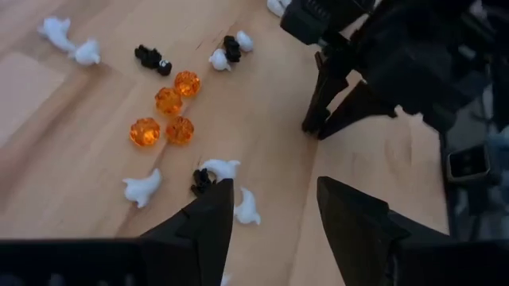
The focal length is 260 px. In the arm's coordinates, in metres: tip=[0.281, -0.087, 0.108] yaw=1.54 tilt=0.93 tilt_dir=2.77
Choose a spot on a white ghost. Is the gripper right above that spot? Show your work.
White ghost: at (140, 189)
Where the gripper would land: (210, 234)
Error right in the picture ≈ -0.057 m
Error up in the picture ≈ 0.026 m
Picture right, in the arm's axes = (cos(yaw), sin(yaw)) = (cos(1.54), sin(1.54)) = (0.031, 1.000)
Picture up, in the arm's axes = (-sin(yaw), cos(yaw)) = (-1.000, 0.031)
Move = error right × picture right + error up × picture up = -0.057 × (0.031, 1.000) + 0.026 × (-1.000, 0.031) = (-0.028, -0.056) m
Target = tip + move = (0.281, -0.087) + (-0.028, -0.056) = (0.253, -0.143) m
Distance to move = √((-0.028)² + (-0.056)²) = 0.063 m
Lined up (within 0.02 m)? 0.063 ≥ 0.02, so no
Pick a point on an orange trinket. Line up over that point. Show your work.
Orange trinket: at (145, 130)
Where the gripper would land: (210, 234)
Error right in the picture ≈ -0.062 m
Error up in the picture ≈ 0.072 m
Picture right, in the arm's axes = (cos(yaw), sin(yaw)) = (cos(1.54), sin(1.54)) = (0.031, 1.000)
Picture up, in the arm's axes = (-sin(yaw), cos(yaw)) = (-1.000, 0.031)
Move = error right × picture right + error up × picture up = -0.062 × (0.031, 1.000) + 0.072 × (-1.000, 0.031) = (-0.074, -0.060) m
Target = tip + move = (0.281, -0.087) + (-0.074, -0.060) = (0.207, -0.147) m
Distance to move = √((-0.074)² + (-0.060)²) = 0.095 m
Lined up before moving (within 0.02 m)? 0.095 ≥ 0.02, so no
